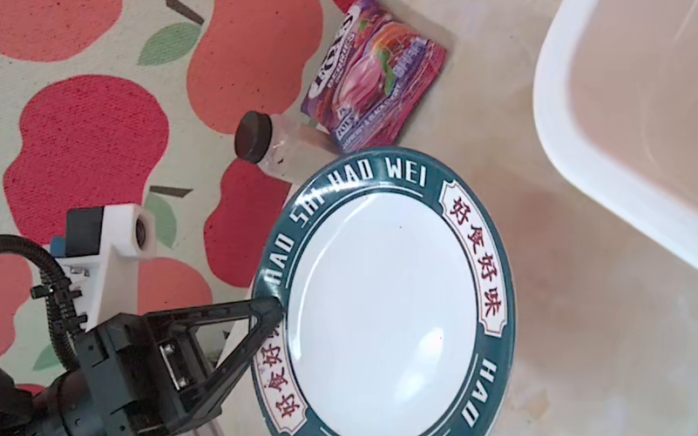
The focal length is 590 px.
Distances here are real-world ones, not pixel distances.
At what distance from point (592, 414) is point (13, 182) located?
21.18 inches

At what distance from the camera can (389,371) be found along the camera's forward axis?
0.299m

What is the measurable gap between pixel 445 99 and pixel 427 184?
0.710 ft

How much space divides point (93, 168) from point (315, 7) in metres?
0.280

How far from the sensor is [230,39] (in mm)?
623

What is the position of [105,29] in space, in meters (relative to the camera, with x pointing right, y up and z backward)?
(-0.222, 0.161, -0.563)

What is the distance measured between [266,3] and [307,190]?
355 millimetres

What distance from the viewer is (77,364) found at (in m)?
0.319

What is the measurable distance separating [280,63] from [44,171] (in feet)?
0.846

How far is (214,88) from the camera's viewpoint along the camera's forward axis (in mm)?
634

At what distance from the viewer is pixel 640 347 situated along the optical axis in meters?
0.323

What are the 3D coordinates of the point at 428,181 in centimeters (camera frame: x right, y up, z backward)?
(4.1, 1.7, -29.3)

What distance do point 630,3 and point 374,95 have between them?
33.4 centimetres

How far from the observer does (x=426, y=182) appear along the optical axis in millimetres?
293

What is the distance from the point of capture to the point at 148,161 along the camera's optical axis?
2.063 feet

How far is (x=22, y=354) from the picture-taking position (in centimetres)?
63.9

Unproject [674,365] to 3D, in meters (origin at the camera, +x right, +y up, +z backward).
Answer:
(0.180, -0.075, -0.308)

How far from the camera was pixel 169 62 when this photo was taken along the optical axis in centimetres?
60.1
